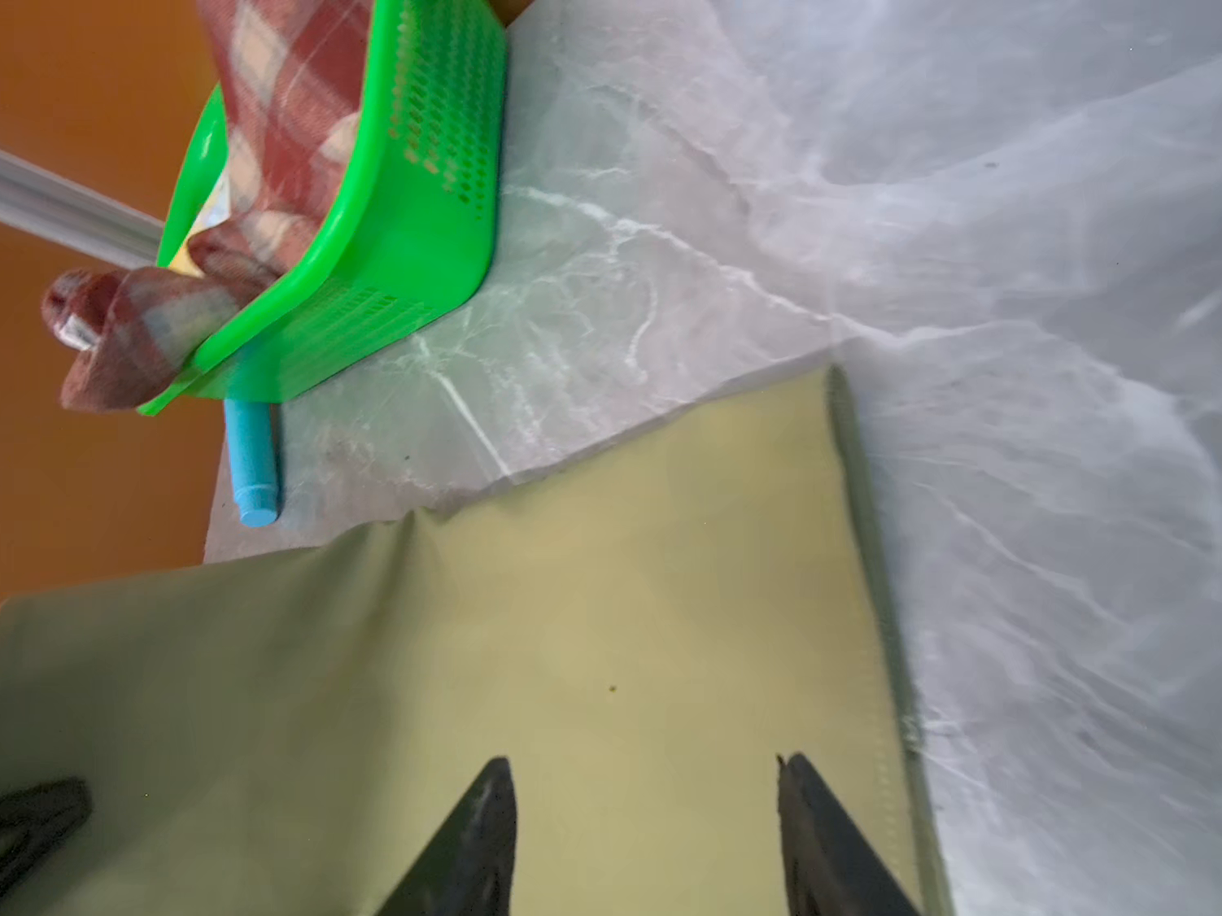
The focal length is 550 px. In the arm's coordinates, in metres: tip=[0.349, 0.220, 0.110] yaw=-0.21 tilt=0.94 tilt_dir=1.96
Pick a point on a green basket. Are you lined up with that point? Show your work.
Green basket: at (396, 262)
Spot straight below the gripper: (830, 716)
Offset right in the picture ~ -0.188 m
Offset up in the picture ~ 0.198 m
Picture right, in the arm's axes = (cos(yaw), sin(yaw)) = (cos(-0.21), sin(-0.21)) = (0.978, -0.208)
Picture up, in the arm's axes = (-sin(yaw), cos(yaw)) = (0.208, 0.978)
Move = offset right * picture right + offset up * picture up = -0.188 * (0.978, -0.208) + 0.198 * (0.208, 0.978) = (-0.143, 0.233) m
Goal = tip + move = (0.349, 0.220) + (-0.143, 0.233) = (0.206, 0.453) m
Length of the move = sqrt((-0.143)**2 + 0.233**2) = 0.273 m
Lined up (within 0.02 m)? 0.273 >= 0.02, so no
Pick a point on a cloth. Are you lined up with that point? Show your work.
Cloth: at (624, 628)
Spot straight below the gripper: (830, 716)
Offset right in the picture ~ -0.077 m
Offset up in the picture ~ 0.025 m
Picture right, in the arm's axes = (cos(yaw), sin(yaw)) = (cos(-0.21), sin(-0.21)) = (0.978, -0.208)
Picture up, in the arm's axes = (-sin(yaw), cos(yaw)) = (0.208, 0.978)
Move = offset right * picture right + offset up * picture up = -0.077 * (0.978, -0.208) + 0.025 * (0.208, 0.978) = (-0.070, 0.040) m
Goal = tip + move = (0.349, 0.220) + (-0.070, 0.040) = (0.279, 0.260) m
Length of the move = sqrt((-0.070)**2 + 0.040**2) = 0.081 m
Lined up (within 0.02 m)? 0.081 >= 0.02, so no
